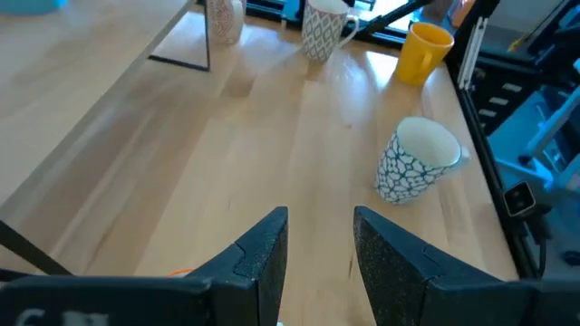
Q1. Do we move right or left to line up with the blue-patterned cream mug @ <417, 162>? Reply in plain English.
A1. Relative to the end effector, the blue-patterned cream mug @ <417, 162> falls on the right.

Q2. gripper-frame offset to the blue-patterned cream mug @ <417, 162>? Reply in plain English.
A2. In the tool frame, the offset from the fingertips to the blue-patterned cream mug @ <417, 162> is 0.136 m to the right, 0.058 m down and 0.230 m forward.

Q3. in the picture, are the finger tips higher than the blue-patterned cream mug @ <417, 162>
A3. No.

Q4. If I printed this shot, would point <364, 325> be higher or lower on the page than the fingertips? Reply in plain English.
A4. In the shot, point <364, 325> appears lower than the fingertips.

